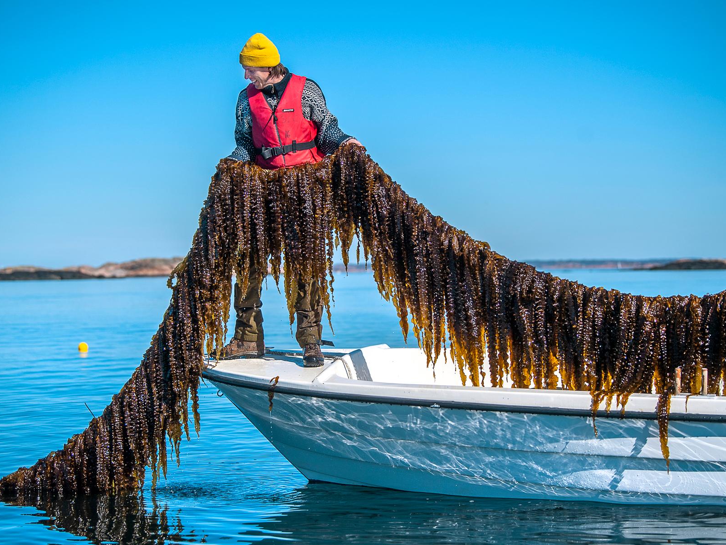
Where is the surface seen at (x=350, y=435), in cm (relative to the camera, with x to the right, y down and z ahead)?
(-10, 129, 611)

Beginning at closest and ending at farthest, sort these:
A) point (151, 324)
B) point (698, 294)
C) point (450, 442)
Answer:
point (450, 442)
point (151, 324)
point (698, 294)

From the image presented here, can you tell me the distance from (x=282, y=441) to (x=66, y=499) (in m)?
1.89

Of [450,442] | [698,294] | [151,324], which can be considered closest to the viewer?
[450,442]

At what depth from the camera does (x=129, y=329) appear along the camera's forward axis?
23.9 meters

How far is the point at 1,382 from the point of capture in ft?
44.2

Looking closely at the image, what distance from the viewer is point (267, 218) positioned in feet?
20.5

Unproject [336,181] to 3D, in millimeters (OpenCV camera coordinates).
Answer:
(-213, -727, 6177)

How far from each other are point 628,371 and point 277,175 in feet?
10.1

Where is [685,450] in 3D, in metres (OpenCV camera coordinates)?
(2.25, 1.24, 5.35)

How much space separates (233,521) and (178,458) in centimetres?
75

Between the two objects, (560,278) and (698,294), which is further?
(698,294)

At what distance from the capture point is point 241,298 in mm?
6698

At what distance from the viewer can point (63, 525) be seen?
5983 millimetres

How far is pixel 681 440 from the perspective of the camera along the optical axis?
17.4 feet

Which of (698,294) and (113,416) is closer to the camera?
(113,416)

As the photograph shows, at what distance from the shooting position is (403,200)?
19.8 ft

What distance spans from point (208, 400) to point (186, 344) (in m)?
5.54

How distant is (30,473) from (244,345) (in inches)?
83.2

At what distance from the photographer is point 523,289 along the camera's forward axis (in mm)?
5790

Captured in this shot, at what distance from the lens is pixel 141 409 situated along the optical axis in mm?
6402

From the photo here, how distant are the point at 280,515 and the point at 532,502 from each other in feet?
6.55

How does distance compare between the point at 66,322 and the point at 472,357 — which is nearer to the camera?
the point at 472,357
